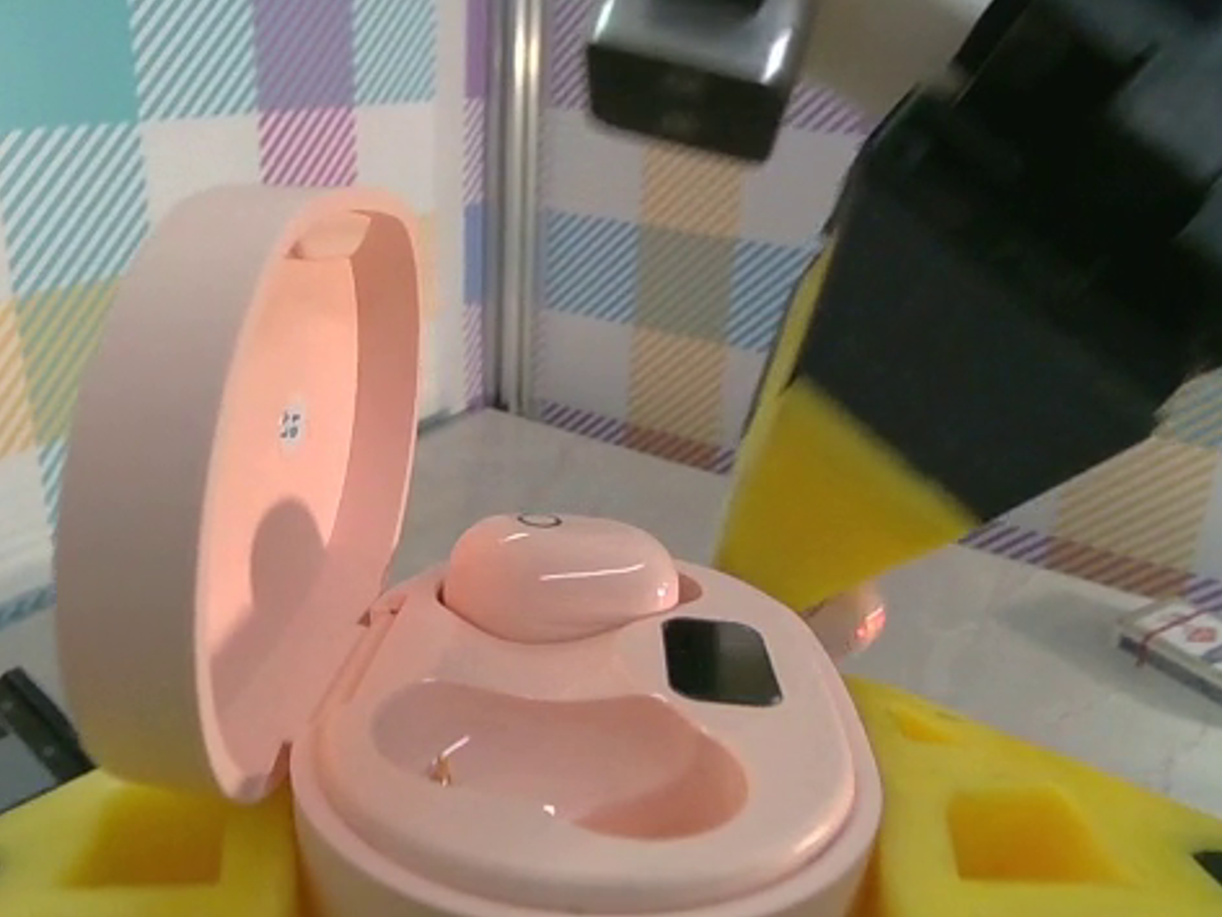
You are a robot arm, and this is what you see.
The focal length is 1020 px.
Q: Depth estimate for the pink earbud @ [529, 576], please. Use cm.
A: 8.6
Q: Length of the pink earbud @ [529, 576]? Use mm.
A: 20
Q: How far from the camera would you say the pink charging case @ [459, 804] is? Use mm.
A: 58
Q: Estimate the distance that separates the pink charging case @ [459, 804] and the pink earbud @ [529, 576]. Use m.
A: 0.029
